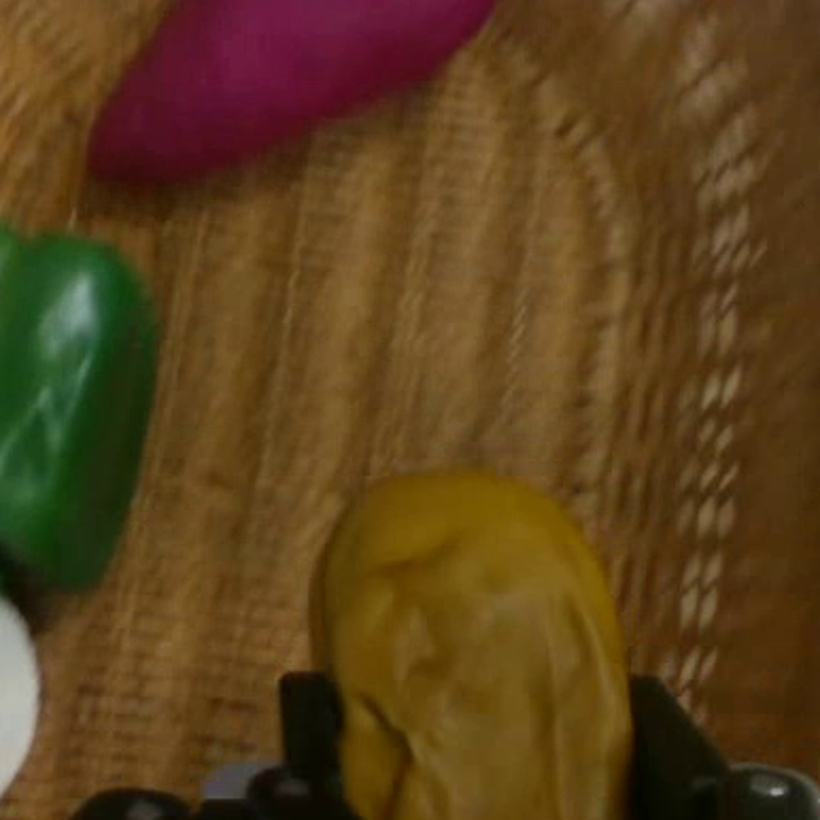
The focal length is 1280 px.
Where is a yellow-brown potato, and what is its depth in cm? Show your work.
Pixel: (466, 627)
Endpoints: (346, 725), (627, 696)
Apparent size = √((627 - 346)² + (725 - 696)²) = 282 px
Actual size ≈ 3.6 cm
Depth = focal length × actual size / apparent size = 1280 × 3.6 / 282 = 16.3 cm
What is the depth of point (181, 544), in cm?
34.1
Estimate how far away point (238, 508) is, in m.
0.34
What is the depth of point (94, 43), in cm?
35.7
